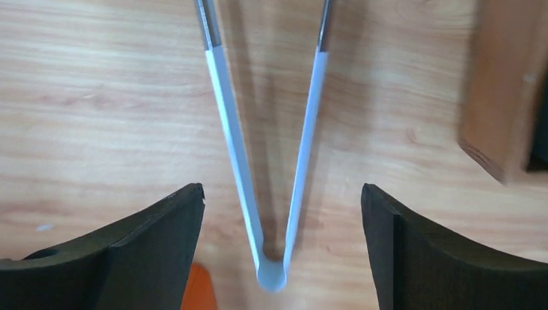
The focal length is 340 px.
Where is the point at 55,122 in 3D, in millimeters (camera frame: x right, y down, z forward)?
(-124, -19, 200)

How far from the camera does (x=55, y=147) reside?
207mm

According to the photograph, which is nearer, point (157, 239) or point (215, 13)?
point (157, 239)

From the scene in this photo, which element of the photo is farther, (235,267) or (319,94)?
(235,267)

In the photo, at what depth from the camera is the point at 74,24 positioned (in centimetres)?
17.8

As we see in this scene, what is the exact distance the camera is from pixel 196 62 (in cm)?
18.1

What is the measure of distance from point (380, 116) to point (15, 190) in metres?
0.23

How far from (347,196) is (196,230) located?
0.330ft

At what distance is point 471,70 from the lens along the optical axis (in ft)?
0.56

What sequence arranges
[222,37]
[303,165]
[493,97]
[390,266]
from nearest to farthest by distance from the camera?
[390,266] < [493,97] < [222,37] < [303,165]

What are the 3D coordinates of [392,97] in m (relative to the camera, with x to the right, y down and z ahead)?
(0.065, -0.031, 0.181)

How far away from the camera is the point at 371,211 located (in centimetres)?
12.8

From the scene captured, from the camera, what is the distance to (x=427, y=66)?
0.568ft

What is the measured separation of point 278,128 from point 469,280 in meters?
0.14

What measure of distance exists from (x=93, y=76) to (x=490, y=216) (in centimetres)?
24.7

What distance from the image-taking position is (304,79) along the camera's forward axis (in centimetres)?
18.1

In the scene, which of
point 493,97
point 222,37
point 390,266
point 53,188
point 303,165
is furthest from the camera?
point 53,188

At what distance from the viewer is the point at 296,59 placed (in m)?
0.18

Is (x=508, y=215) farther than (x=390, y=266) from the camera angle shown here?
Yes

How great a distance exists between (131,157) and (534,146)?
206 millimetres

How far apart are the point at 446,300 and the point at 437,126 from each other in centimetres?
14.2

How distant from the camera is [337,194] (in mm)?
207

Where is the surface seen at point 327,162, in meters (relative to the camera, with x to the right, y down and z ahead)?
(0.032, 0.004, 0.199)
